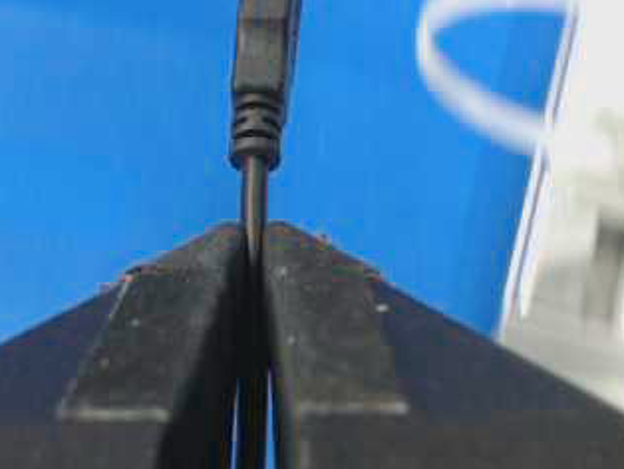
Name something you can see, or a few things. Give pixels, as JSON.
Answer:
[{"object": "wire", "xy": [267, 40]}]

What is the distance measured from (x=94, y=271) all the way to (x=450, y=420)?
159 millimetres

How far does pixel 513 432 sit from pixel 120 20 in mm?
192

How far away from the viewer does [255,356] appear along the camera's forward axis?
13.5 cm

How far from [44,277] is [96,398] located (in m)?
0.149

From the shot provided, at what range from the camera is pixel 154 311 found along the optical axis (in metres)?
0.116

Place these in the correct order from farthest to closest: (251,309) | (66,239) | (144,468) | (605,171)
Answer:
(66,239), (605,171), (251,309), (144,468)

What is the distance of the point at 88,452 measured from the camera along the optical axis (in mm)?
87

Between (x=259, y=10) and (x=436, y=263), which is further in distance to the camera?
(x=436, y=263)

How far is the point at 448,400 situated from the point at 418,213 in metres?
0.155

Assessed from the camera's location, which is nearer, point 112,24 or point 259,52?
point 259,52

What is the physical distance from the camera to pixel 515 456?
3.39 inches

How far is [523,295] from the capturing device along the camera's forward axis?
0.214m

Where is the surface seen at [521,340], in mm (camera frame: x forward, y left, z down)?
(212, -34, 17)

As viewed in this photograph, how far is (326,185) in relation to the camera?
0.251 m

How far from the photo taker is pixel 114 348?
0.350 ft

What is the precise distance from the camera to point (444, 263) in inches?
9.65

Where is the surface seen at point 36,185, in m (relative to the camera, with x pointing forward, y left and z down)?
(0.249, 0.054, -0.009)
